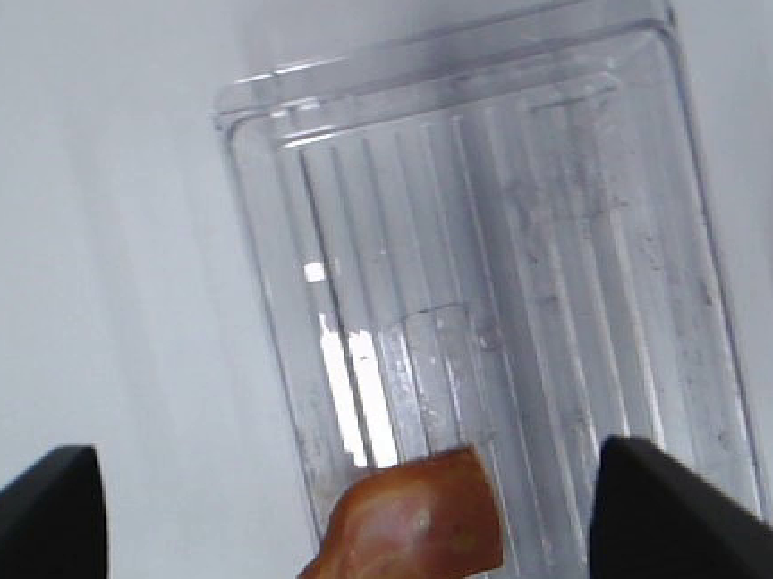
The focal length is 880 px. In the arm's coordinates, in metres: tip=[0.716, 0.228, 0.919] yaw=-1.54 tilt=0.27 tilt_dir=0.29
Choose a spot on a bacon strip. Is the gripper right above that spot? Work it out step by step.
Bacon strip: at (414, 526)
Spot straight below the gripper: (372, 308)
Gap right in the image ≈ 0.016 m
Gap up in the image ≈ -0.075 m
Image right, in the arm's axes = (cos(yaw), sin(yaw)) = (cos(-1.54), sin(-1.54)) = (0.031, -1.000)
Image up, in the arm's axes = (-sin(yaw), cos(yaw)) = (1.000, 0.031)
Move = gap right × image right + gap up × image up = 0.016 × (0.031, -1.000) + (-0.075) × (1.000, 0.031) = (-0.075, -0.018) m
New position = tip + move = (0.716, 0.228) + (-0.075, -0.018) = (0.641, 0.210) m
Length of the move = √((-0.075)² + (-0.018)²) = 0.077 m
Lined up (within 0.02 m)? 0.077 ≥ 0.02, so no
